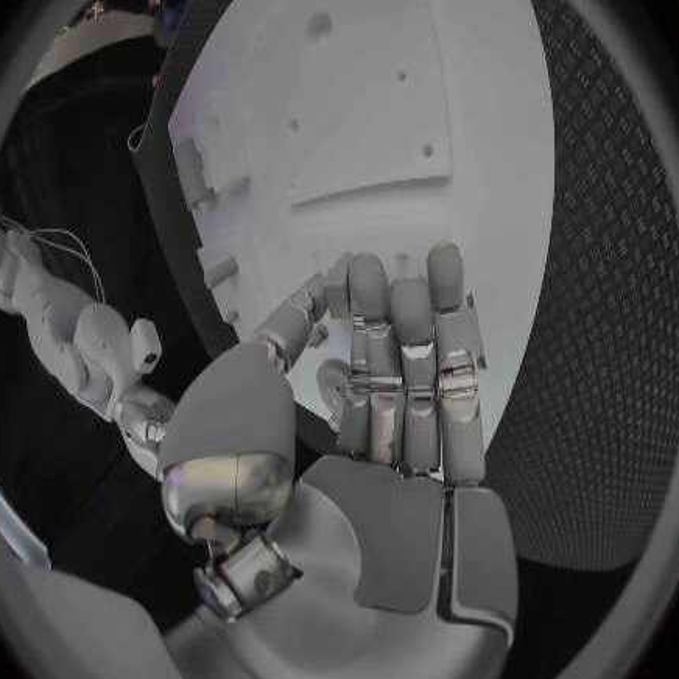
What's the z-distance of point (x=513, y=386) from the camera?
A. 7.6 centimeters B. 11.4 centimeters
B. 11.4 centimeters
depth check: point (x=324, y=376) beyond point (x=290, y=282)?
A. Yes B. No
A. Yes
Work out how far point (x=391, y=231) is from the camera's viewpoint.
A. 23.2 centimeters B. 10.8 centimeters
B. 10.8 centimeters
What's the distance to point (x=332, y=338) from the camera position?
A. 38.1 centimeters B. 19.3 centimeters
B. 19.3 centimeters
